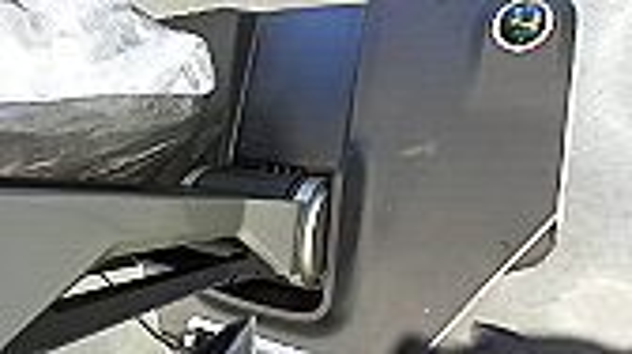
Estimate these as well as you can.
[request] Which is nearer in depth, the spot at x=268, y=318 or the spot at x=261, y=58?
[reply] That's the spot at x=268, y=318.
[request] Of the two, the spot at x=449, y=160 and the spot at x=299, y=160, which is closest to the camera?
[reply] The spot at x=449, y=160, it seems.
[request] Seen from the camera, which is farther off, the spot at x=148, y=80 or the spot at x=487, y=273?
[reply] The spot at x=487, y=273 is deeper.
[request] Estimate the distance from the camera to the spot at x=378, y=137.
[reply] Its depth is about 39.5cm.
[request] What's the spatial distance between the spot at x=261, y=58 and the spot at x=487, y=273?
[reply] Close to 42.2cm.
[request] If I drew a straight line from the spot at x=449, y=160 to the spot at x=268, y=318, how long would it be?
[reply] Around 28.1cm.
